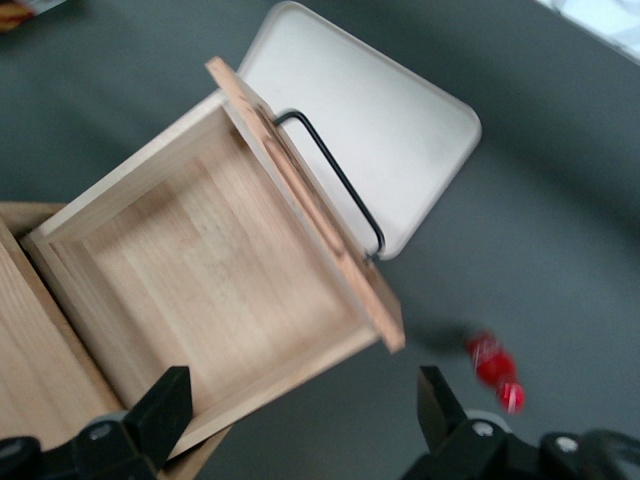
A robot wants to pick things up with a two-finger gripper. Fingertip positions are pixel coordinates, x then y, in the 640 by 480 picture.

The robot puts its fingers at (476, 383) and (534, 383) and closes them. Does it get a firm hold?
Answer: Yes

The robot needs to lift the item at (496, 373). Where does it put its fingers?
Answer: [[484, 389], [521, 372]]

